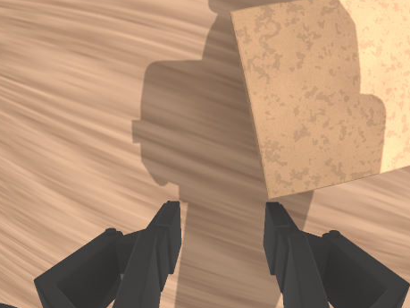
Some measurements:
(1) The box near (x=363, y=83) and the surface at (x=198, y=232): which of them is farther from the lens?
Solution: The surface at (x=198, y=232)
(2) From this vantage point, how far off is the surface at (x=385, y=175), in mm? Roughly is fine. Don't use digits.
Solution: One hundred sixty-four millimetres
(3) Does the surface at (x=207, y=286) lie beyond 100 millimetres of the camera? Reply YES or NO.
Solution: YES
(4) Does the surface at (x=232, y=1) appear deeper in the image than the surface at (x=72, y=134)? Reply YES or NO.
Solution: NO
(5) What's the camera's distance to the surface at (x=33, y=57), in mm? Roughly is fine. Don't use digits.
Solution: One hundred seventy millimetres
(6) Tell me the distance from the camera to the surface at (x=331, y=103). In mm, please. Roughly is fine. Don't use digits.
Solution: One hundred fifteen millimetres
